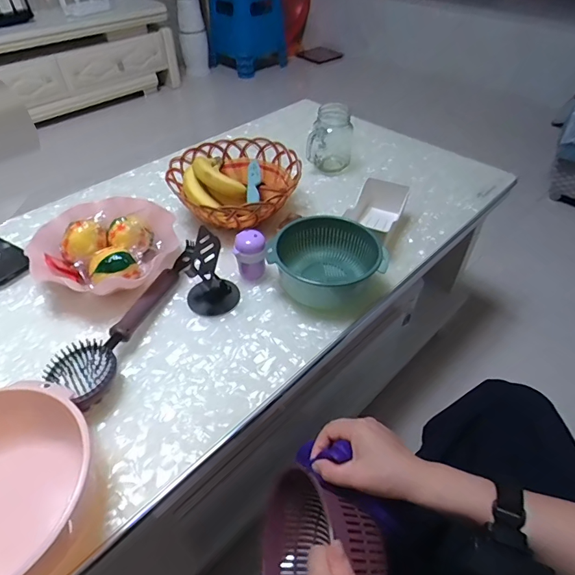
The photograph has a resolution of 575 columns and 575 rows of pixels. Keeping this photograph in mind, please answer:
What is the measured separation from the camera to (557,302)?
4.179ft

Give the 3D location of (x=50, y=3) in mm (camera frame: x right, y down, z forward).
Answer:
(-1146, -1372, 2014)

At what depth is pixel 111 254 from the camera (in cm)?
64.3

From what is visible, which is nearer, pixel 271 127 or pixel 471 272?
pixel 271 127

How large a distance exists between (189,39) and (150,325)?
7.825ft

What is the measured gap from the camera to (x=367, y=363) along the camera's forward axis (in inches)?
37.98

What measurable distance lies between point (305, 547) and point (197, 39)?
106.18 inches

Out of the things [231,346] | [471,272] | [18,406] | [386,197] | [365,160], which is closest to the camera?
[18,406]

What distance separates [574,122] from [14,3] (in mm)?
2391

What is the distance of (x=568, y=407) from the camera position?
1.463 meters

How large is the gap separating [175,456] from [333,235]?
0.415m

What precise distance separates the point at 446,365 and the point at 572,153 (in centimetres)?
79.7

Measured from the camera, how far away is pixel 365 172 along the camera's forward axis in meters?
0.933

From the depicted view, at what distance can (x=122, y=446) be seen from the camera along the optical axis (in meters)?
0.499

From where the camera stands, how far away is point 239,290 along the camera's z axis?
2.259ft

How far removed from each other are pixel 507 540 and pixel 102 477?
0.418m

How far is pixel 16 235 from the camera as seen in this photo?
0.778 m

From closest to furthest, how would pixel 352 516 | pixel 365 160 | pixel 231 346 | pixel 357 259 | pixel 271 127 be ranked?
pixel 352 516 < pixel 231 346 < pixel 357 259 < pixel 365 160 < pixel 271 127

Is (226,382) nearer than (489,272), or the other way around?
(226,382)

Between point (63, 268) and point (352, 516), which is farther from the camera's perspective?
point (63, 268)

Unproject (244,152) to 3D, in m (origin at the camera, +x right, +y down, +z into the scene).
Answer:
(-0.089, -0.279, 0.859)

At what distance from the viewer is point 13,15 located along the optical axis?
1.957 metres

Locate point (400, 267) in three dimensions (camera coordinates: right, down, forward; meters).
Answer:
(0.194, -0.034, 0.719)
